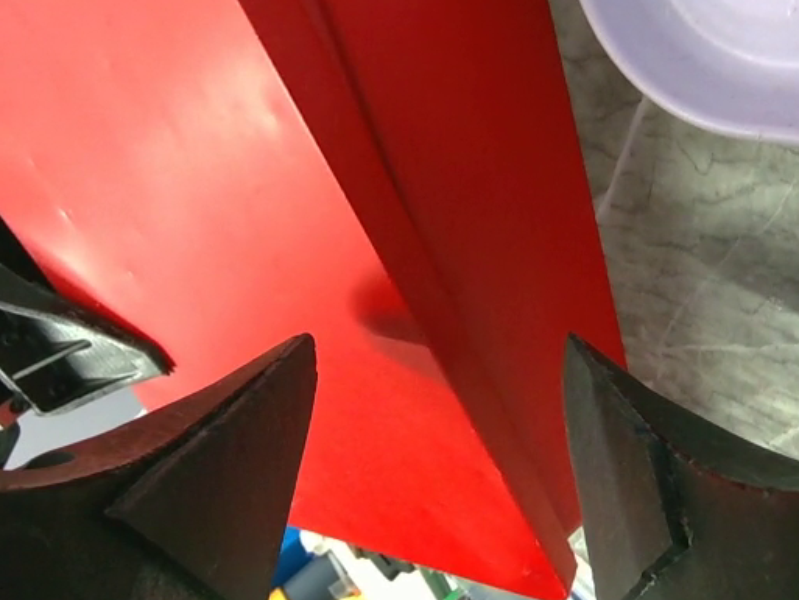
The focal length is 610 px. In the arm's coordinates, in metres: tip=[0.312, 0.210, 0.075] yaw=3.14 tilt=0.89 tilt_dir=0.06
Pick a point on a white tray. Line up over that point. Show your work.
White tray: pixel (773, 21)
Spot straight below the gripper: (471, 325)
Gap right in the picture ≈ 0.021 m
Gap up in the picture ≈ 0.073 m
Picture right, in the arm's axes = (cos(yaw), sin(yaw)) = (cos(3.14), sin(3.14)) = (-1.000, 0.002)
Picture up, in the arm's axes = (-sin(yaw), cos(yaw)) = (-0.002, -1.000)
Move = gap right × picture right + gap up × picture up = 0.021 × (-1.000, 0.002) + 0.073 × (-0.002, -1.000) = (-0.021, -0.073) m
Target = tip + move = (0.312, 0.210) + (-0.021, -0.073) = (0.291, 0.137) m
Length of the move = √((-0.021)² + (-0.073)²) = 0.076 m
Lined up to begin with (within 0.02 m)? 0.076 ≥ 0.02, so no
